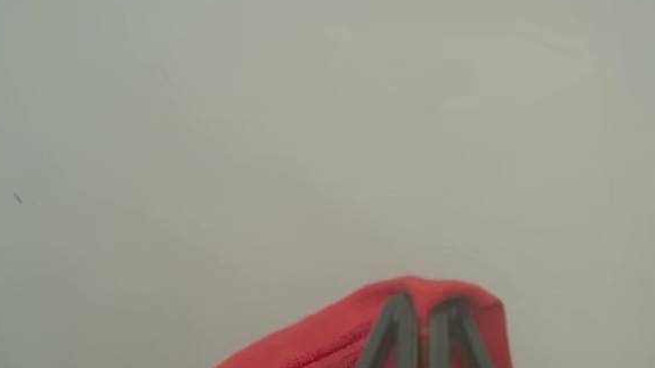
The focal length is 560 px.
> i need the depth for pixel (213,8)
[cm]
44.3 cm
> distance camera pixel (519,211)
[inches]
17.0 in
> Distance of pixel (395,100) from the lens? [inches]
17.0 in
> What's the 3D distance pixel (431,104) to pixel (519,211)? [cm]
10.8 cm
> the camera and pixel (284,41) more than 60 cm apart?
No
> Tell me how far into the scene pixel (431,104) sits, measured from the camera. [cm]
42.6 cm
